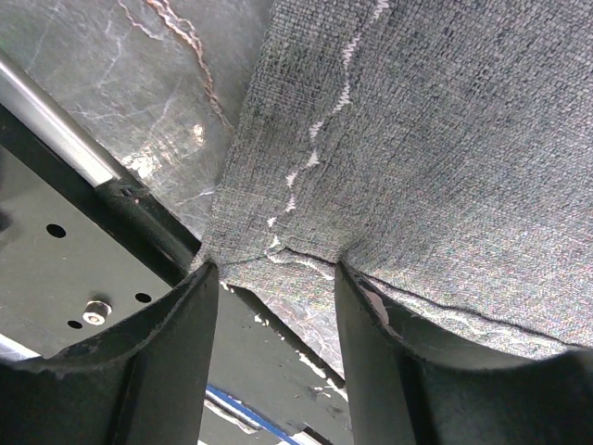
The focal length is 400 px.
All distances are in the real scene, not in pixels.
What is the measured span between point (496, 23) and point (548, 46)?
0.048ft

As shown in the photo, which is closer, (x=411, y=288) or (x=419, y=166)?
(x=419, y=166)

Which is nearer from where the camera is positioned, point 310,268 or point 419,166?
point 419,166

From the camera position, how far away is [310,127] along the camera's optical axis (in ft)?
0.364

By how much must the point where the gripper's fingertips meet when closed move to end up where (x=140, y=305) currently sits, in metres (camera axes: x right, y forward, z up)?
(-0.053, 0.005, -0.013)

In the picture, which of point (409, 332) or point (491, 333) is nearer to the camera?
point (409, 332)

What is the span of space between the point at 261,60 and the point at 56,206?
0.079 meters

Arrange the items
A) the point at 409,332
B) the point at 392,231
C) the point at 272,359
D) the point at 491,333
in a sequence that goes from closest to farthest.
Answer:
the point at 409,332 < the point at 392,231 < the point at 491,333 < the point at 272,359

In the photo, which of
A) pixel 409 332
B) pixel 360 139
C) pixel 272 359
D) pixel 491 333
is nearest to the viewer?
pixel 409 332

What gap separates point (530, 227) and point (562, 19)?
6.6 centimetres

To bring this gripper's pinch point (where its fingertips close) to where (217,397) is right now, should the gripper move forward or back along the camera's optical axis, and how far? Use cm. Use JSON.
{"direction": "forward", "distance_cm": 7.0}

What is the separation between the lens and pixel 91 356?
0.069 metres

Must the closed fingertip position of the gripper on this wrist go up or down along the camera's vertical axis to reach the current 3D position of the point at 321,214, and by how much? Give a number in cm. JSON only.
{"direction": "up", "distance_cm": 2.2}

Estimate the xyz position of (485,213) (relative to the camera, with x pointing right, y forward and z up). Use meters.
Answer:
(0.060, 0.131, 0.003)

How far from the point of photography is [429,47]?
97mm

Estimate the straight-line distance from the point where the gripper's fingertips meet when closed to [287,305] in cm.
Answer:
2.4

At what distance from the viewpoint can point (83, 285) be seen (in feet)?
0.481

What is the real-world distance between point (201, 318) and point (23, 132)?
0.076 meters

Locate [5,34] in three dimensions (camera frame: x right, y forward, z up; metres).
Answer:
(-0.072, 0.095, 0.047)

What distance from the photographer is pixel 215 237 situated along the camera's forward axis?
0.138 meters

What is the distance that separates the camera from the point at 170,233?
0.141m

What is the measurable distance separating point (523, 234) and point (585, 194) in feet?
0.068

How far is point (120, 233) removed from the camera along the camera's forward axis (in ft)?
0.446

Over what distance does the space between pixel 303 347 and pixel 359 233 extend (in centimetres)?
7.9

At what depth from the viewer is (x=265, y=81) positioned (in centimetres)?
10.2

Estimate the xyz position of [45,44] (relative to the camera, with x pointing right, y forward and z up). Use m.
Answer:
(-0.063, 0.096, 0.045)

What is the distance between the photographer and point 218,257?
0.144 meters
